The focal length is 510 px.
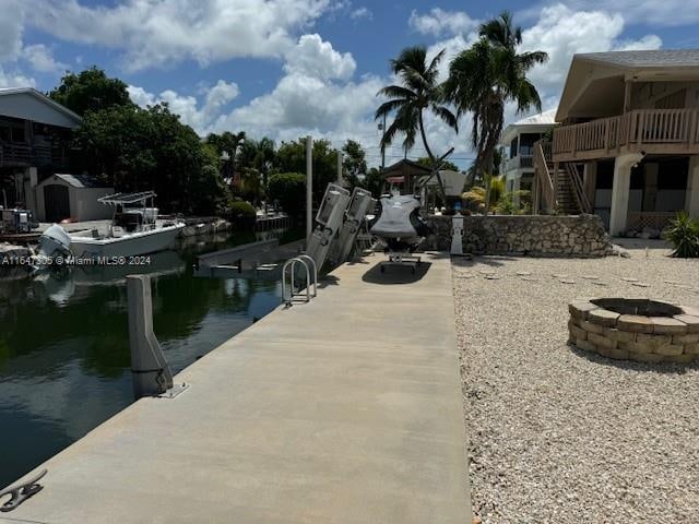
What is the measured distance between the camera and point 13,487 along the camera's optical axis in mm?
3047

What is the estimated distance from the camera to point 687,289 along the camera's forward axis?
9.71m

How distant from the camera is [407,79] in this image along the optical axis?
24.6 m

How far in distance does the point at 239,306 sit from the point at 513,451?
891cm

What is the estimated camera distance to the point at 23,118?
94.2ft

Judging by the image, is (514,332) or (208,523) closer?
(208,523)

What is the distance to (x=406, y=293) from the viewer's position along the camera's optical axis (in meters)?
9.41

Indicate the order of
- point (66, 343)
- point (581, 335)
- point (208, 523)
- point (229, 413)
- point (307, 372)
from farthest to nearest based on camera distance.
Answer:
point (66, 343), point (581, 335), point (307, 372), point (229, 413), point (208, 523)

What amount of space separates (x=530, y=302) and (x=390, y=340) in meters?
3.64

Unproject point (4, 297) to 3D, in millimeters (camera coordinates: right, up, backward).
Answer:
(-9195, -947, -13500)

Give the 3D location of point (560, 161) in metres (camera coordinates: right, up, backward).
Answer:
(8.31, 3.97, -19.89)

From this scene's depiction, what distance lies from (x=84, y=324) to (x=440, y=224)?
10.7 m

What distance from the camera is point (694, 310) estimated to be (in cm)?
615

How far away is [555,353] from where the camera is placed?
603cm

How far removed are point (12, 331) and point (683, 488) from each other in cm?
1141

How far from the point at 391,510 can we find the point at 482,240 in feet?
45.9

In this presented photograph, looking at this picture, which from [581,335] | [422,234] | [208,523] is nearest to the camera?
[208,523]

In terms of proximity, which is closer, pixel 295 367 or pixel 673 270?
pixel 295 367

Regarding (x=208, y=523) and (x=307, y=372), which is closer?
(x=208, y=523)

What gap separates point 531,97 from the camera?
18344 millimetres

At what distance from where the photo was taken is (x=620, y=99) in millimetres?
21422

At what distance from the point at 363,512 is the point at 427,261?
1120cm

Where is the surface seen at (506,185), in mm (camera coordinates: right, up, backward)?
(12373, 6079, -39938)
